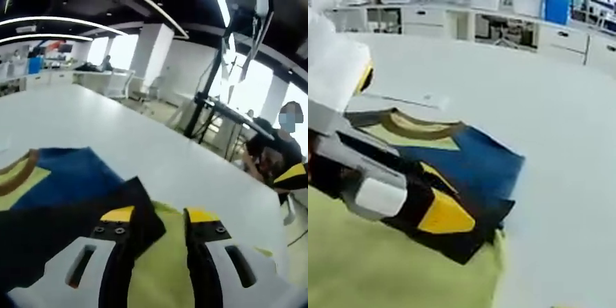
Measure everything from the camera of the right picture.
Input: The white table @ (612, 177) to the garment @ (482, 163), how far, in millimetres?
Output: 213 millimetres
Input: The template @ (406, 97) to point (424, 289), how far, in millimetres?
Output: 403 millimetres
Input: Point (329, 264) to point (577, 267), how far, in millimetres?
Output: 246 millimetres
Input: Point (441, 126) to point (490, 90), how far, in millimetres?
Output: 222 millimetres
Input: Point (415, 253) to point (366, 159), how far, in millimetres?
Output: 120 millimetres
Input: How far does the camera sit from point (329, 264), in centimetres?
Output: 23.1 centimetres
